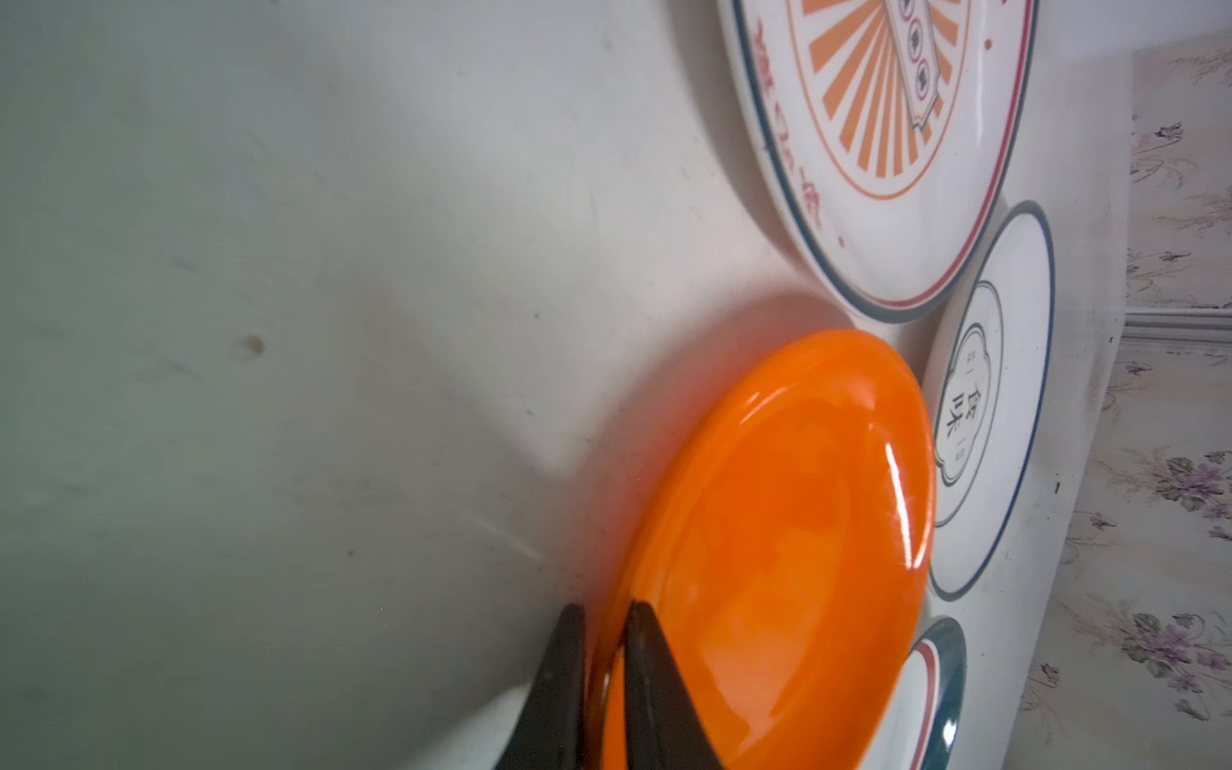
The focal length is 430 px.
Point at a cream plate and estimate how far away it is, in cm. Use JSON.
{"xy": [985, 373], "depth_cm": 24.1}
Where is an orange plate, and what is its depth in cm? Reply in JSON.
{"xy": [776, 563], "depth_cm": 12.9}
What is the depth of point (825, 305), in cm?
13.8
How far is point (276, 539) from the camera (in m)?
0.062
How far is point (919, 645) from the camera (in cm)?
22.5
